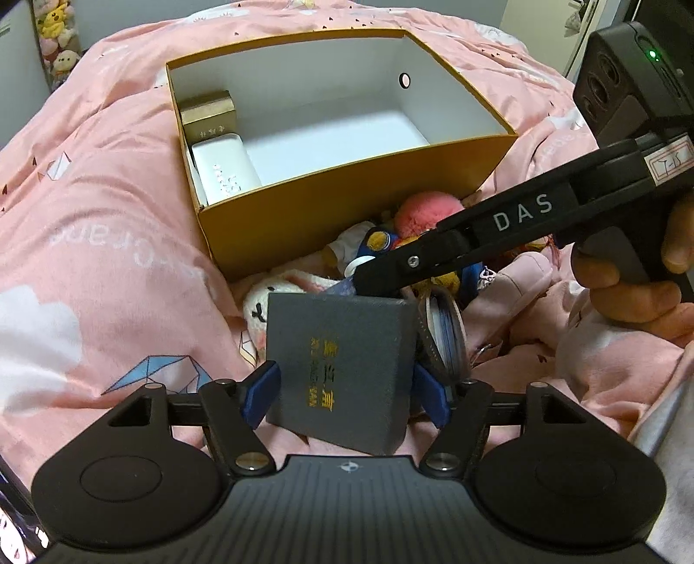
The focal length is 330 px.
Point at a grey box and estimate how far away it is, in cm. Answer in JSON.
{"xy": [341, 372], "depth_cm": 13.3}
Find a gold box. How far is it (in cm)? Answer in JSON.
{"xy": [208, 113], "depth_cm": 28.1}
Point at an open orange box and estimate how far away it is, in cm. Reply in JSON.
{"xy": [347, 208], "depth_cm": 25.2}
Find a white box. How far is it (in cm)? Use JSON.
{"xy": [226, 167], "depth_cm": 29.4}
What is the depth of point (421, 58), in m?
0.321
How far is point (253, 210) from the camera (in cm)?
20.1
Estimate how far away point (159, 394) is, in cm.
8.1
